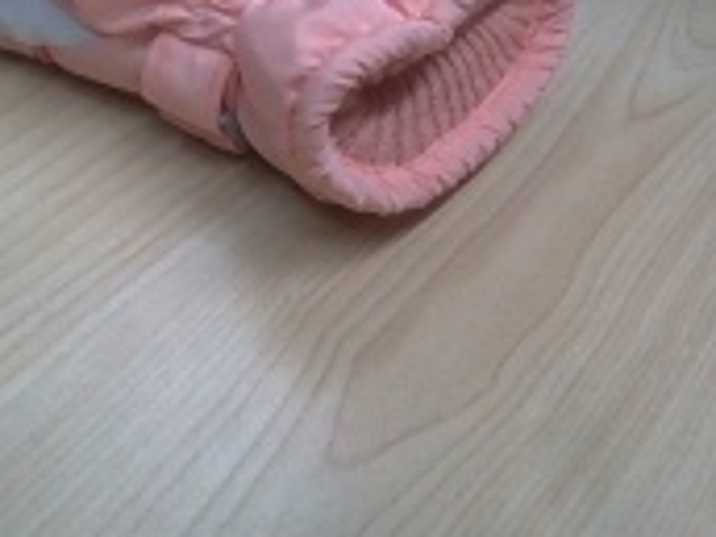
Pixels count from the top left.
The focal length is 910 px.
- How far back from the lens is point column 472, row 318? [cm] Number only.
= 17
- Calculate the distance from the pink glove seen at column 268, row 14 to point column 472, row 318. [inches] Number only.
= 3
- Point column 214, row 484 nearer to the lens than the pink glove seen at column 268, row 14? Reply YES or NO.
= YES.
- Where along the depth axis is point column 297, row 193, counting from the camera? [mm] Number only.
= 196
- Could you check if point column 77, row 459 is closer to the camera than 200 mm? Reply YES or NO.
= YES.
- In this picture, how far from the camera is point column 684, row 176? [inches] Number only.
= 8
